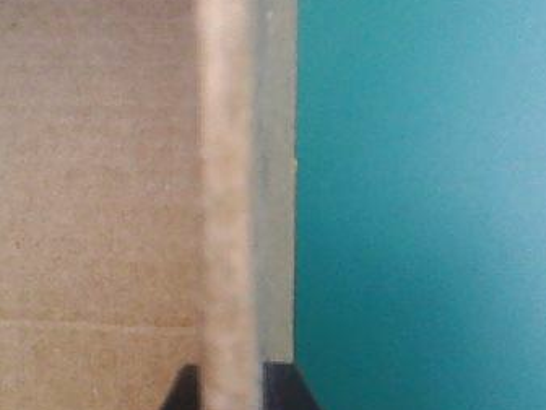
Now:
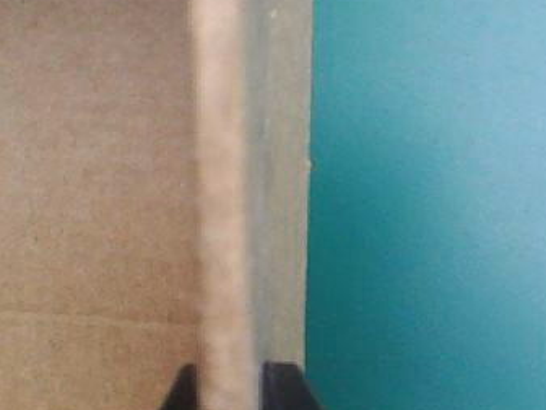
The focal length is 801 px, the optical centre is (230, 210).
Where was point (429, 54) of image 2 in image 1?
[457, 138]
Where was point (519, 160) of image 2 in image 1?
[534, 232]
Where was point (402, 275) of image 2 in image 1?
[428, 330]
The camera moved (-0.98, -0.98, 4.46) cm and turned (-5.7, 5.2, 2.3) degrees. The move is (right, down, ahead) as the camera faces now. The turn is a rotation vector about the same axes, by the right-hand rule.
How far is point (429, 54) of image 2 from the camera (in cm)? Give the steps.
Match in image 1: (457, 138)
Lens distortion: small
With the camera's turn undone = (457, 138) rotated by (5.7, -5.2, -2.3) degrees = (378, 51)
Shift in x = 378 − 429 = -51 px
Pixels from centre = 378 − 230 = 148 px
Depth = (focal length × move right − pixels from centre × move ahead) / shift = (801 × (-0.98) − 148 × 4.46) / (-51) = (-784.98 − 660.08) / (-51) = -1445.06 / (-51) = 28.3 cm
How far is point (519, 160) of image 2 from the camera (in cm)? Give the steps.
Match in image 1: (534, 232)
Lens distortion: small
With the camera's turn undone = (534, 232) rotated by (5.7, -5.2, -2.3) degrees = (453, 142)
Shift in x = 453 − 519 = -66 px
Pixels from centre = 453 − 230 = 223 px
Depth = (focal length × move right − pixels from centre × move ahead) / shift = (801 × (-0.98) − 223 × 4.46) / (-66) = (-784.98 − 994.58) / (-66) = -1779.56 / (-66) = 27.0 cm
